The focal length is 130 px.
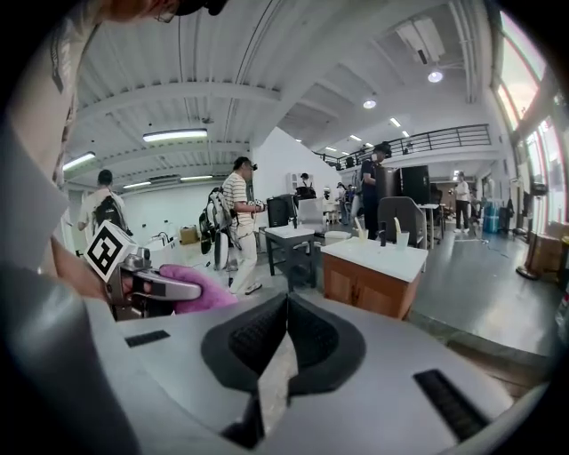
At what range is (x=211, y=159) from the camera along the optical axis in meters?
3.888

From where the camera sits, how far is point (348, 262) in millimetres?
776

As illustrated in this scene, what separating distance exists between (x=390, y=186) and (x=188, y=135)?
133.37 inches

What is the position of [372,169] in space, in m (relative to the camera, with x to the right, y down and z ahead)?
(1.212, -0.873, 1.622)

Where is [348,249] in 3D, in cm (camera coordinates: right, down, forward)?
(42.6, 12.9, 87.9)

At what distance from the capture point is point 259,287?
1804 mm

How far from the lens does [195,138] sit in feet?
8.446

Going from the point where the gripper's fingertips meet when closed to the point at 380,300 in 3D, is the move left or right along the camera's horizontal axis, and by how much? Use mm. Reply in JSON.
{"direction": "right", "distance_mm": 520}

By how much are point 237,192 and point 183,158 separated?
402.5cm

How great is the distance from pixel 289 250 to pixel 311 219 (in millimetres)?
1020

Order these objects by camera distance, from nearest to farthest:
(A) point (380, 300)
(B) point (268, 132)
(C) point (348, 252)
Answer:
(A) point (380, 300) < (C) point (348, 252) < (B) point (268, 132)

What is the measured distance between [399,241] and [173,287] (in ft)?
3.495

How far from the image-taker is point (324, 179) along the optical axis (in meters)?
5.185

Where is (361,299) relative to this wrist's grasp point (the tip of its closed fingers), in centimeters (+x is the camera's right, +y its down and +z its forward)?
(47.1, 37.7, 61.0)

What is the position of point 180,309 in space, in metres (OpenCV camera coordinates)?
(-0.165, 0.124, 0.160)

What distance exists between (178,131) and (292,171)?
3388mm

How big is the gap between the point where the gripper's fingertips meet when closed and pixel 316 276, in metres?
1.810

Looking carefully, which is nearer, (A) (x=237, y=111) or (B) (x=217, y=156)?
(A) (x=237, y=111)

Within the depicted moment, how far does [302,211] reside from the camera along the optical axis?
2440mm

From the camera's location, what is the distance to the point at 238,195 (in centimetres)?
137.8

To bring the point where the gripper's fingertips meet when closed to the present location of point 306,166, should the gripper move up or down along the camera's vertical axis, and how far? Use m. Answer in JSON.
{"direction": "up", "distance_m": 2.407}

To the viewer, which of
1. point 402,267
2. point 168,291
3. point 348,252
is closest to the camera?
point 168,291

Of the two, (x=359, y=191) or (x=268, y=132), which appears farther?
(x=268, y=132)

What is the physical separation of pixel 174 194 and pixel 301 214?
5.727 metres

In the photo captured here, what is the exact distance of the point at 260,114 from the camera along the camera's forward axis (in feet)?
7.056

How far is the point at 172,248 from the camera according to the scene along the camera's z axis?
286.2cm

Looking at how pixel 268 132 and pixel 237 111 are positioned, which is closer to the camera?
pixel 237 111
